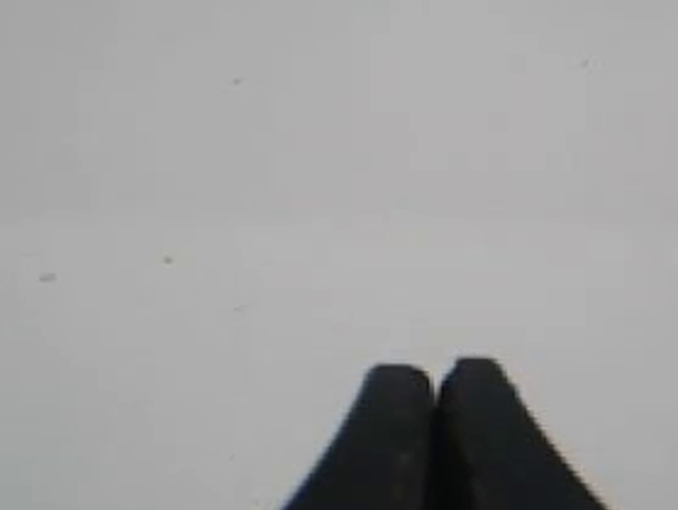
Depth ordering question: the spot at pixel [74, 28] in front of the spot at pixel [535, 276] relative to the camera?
No.
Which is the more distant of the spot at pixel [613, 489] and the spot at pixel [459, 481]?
The spot at pixel [613, 489].
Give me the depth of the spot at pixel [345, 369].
About 39.1 cm.
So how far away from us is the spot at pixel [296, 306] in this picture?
About 41.8 cm.
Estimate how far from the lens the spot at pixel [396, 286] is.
About 42.4 cm.
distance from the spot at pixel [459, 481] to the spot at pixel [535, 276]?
About 33.6 cm.
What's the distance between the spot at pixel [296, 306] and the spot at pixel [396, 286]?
About 3.6 cm.
